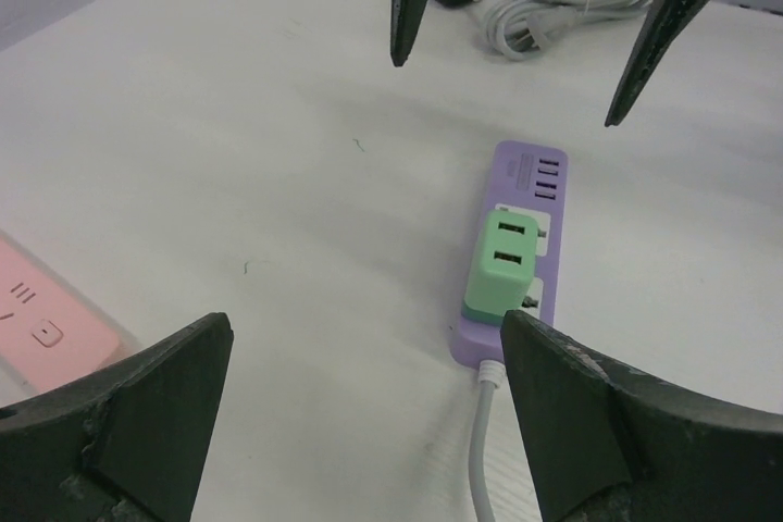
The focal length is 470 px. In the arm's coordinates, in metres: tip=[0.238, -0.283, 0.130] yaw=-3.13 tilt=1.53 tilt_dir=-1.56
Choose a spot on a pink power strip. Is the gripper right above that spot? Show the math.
Pink power strip: at (52, 339)
Where the gripper would land: (384, 436)
Error right in the picture ~ -0.175 m
Error up in the picture ~ 0.044 m
Picture right, in the arm's axes = (cos(yaw), sin(yaw)) = (cos(-3.13), sin(-3.13)) = (-1.000, -0.012)
Picture up, in the arm's axes = (-sin(yaw), cos(yaw)) = (0.012, -1.000)
Move = error right * picture right + error up * picture up = -0.175 * (-1.000, -0.012) + 0.044 * (0.012, -1.000) = (0.176, -0.042) m
New position = tip + move = (0.238, -0.283) + (0.176, -0.042) = (0.414, -0.325) m
Length of the move = sqrt(0.176**2 + (-0.042)**2) = 0.181 m
Lined up (within 0.02 m)? 0.181 >= 0.02, so no
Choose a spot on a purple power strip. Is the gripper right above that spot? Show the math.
Purple power strip: at (526, 185)
Where the gripper would land: (384, 436)
Error right in the picture ~ 0.097 m
Error up in the picture ~ 0.145 m
Picture right, in the arm's axes = (cos(yaw), sin(yaw)) = (cos(-3.13), sin(-3.13)) = (-1.000, -0.012)
Picture up, in the arm's axes = (-sin(yaw), cos(yaw)) = (0.012, -1.000)
Move = error right * picture right + error up * picture up = 0.097 * (-1.000, -0.012) + 0.145 * (0.012, -1.000) = (-0.095, -0.146) m
New position = tip + move = (0.238, -0.283) + (-0.095, -0.146) = (0.143, -0.429) m
Length of the move = sqrt((-0.095)**2 + (-0.146)**2) = 0.174 m
Lined up (within 0.02 m)? 0.174 >= 0.02, so no
